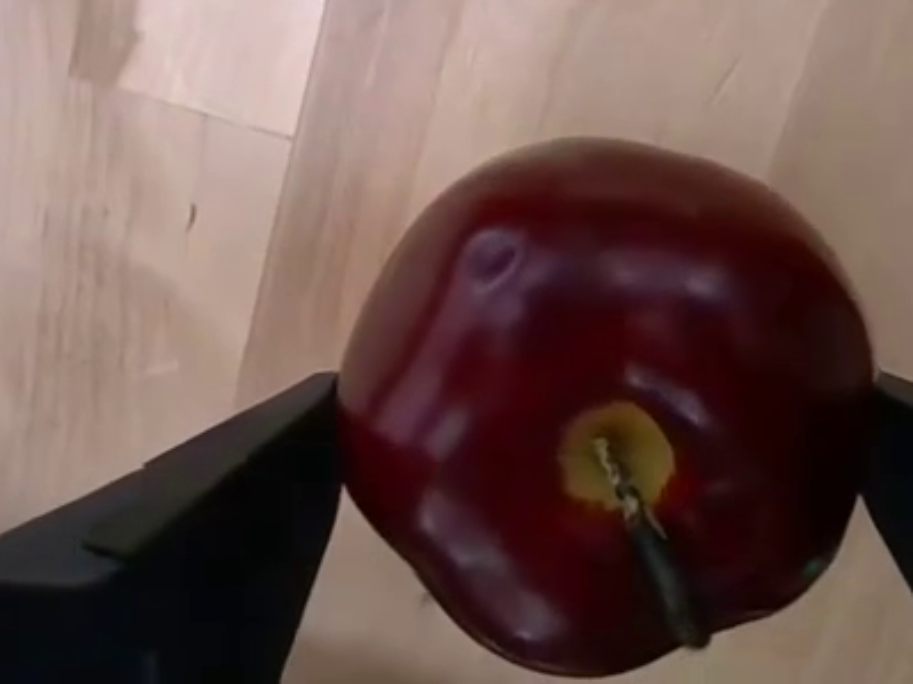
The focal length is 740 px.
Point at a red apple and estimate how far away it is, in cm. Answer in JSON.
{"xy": [602, 399], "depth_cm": 7.8}
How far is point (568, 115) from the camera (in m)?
0.14
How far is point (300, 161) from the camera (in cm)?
14.7
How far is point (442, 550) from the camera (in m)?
0.08
